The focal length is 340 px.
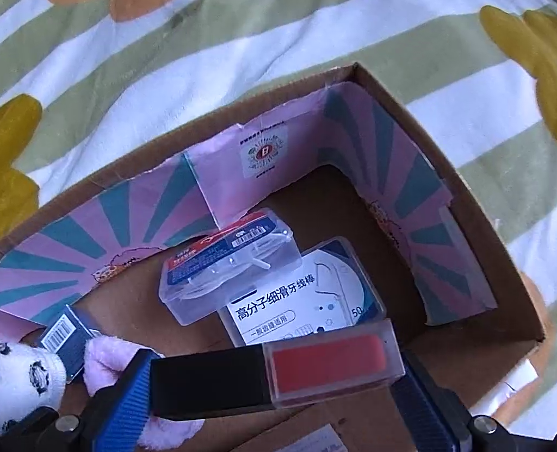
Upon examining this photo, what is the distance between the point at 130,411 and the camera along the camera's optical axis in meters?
0.078

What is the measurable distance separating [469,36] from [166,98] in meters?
0.298

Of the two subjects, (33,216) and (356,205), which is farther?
(356,205)

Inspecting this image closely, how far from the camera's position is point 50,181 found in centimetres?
25.8

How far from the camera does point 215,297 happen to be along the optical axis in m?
0.178

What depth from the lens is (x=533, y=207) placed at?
0.220 metres

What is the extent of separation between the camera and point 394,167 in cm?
17.1

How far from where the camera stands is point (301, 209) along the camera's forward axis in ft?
0.742

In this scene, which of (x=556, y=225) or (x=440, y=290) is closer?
(x=440, y=290)

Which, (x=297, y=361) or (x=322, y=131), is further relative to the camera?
(x=322, y=131)

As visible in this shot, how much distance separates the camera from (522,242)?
0.712ft

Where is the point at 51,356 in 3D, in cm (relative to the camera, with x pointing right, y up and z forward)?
(-10.2, -5.5, 11.5)

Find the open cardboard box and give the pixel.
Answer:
[464,201]

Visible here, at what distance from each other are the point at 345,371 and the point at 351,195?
153 mm

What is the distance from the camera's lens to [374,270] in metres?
0.210

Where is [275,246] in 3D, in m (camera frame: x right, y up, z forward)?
(-0.002, -0.011, 0.173)

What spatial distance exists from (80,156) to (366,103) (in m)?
0.238

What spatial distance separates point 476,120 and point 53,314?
362 mm
